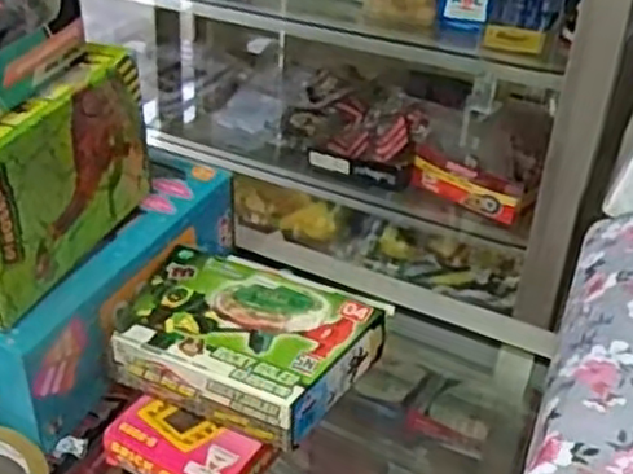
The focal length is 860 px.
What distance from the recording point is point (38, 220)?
456 mm

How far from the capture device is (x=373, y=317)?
1.647ft

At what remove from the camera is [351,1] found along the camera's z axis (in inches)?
44.59

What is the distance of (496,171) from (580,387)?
0.65 meters

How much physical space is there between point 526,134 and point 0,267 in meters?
0.76

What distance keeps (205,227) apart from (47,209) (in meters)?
0.14

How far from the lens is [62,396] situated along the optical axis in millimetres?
484

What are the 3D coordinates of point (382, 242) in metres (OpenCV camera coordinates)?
(0.104, 0.010, 1.395)

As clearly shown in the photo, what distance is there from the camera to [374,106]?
1269 mm

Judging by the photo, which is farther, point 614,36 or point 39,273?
point 614,36

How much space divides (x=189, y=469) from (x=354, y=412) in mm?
1012

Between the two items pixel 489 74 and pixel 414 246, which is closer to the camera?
pixel 489 74

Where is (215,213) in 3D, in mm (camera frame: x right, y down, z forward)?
(-70, -17, 591)

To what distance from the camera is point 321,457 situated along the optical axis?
143.8 cm

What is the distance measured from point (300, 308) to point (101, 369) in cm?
12.6

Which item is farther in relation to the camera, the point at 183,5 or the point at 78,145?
the point at 183,5

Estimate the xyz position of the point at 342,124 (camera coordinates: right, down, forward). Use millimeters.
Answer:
(36, -162, 1273)

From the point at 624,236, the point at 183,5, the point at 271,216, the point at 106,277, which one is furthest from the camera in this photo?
the point at 183,5

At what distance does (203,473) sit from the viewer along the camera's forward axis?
450 millimetres

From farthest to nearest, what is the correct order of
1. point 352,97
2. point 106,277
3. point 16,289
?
point 352,97 > point 106,277 > point 16,289

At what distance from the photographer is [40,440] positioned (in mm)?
483

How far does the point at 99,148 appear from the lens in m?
0.50

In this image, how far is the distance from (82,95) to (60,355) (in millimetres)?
147
